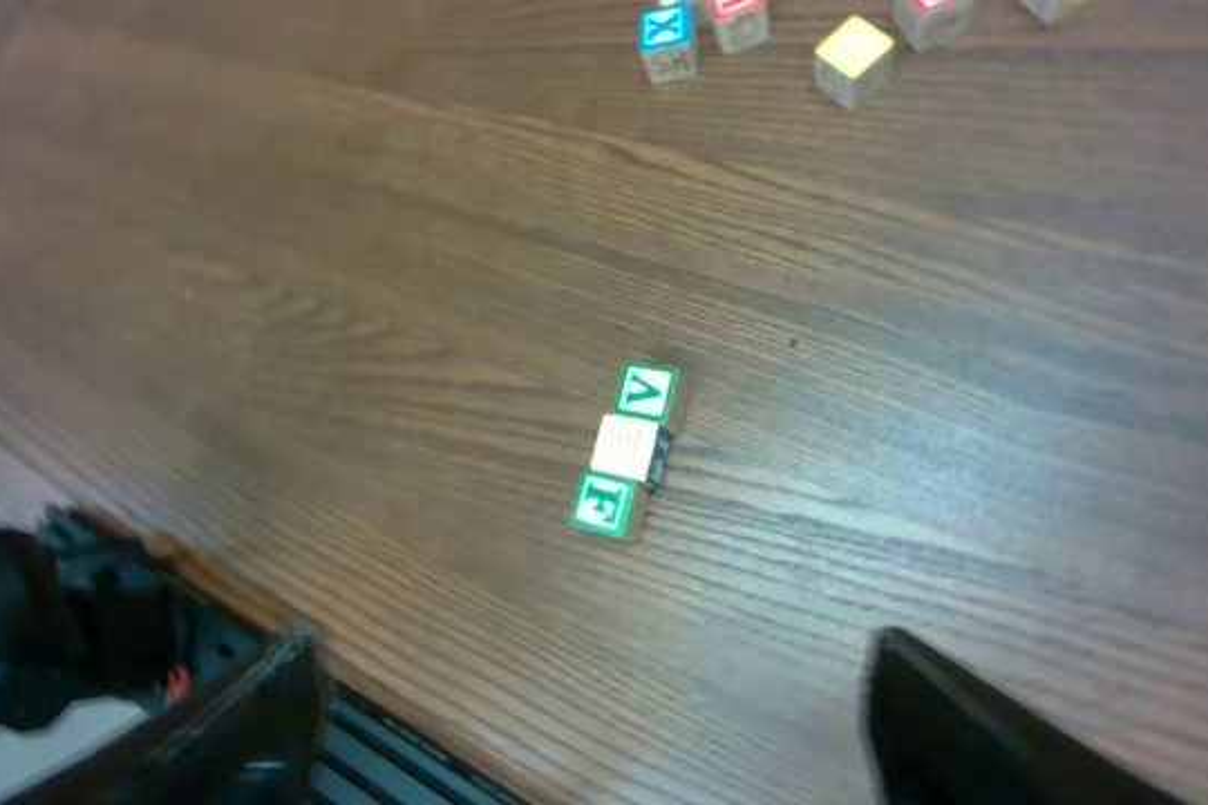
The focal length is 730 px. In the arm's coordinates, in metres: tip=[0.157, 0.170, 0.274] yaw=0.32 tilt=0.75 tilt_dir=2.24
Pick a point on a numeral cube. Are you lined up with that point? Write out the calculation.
Numeral cube: at (609, 502)
Where the gripper would land if lowered vertically: (765, 615)
Error right in the image ~ -0.072 m
Error up in the image ~ 0.054 m
Image right, in the arm's axes = (cos(yaw), sin(yaw)) = (cos(0.32), sin(0.32)) = (0.949, 0.315)
Image up, in the arm's axes = (-sin(yaw), cos(yaw)) = (-0.315, 0.949)
Move = error right * image right + error up * image up = -0.072 * (0.949, 0.315) + 0.054 * (-0.315, 0.949) = (-0.085, 0.029) m
New position = tip + move = (0.157, 0.170) + (-0.085, 0.029) = (0.072, 0.199) m
Distance to move = sqrt((-0.085)**2 + 0.029**2) = 0.090 m
Lined up (within 0.02 m)? 0.090 >= 0.02, so no
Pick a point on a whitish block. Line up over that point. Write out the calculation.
Whitish block: at (739, 41)
Where the gripper would land if lowered vertically: (765, 615)
Error right in the image ~ 0.003 m
Error up in the image ~ 0.335 m
Image right, in the arm's axes = (cos(yaw), sin(yaw)) = (cos(0.32), sin(0.32)) = (0.949, 0.315)
Image up, in the arm's axes = (-sin(yaw), cos(yaw)) = (-0.315, 0.949)
Move = error right * image right + error up * image up = 0.003 * (0.949, 0.315) + 0.335 * (-0.315, 0.949) = (-0.103, 0.319) m
New position = tip + move = (0.157, 0.170) + (-0.103, 0.319) = (0.054, 0.489) m
Distance to move = sqrt((-0.103)**2 + 0.319**2) = 0.335 m
Lined up already (within 0.02 m)? 0.335 >= 0.02, so no
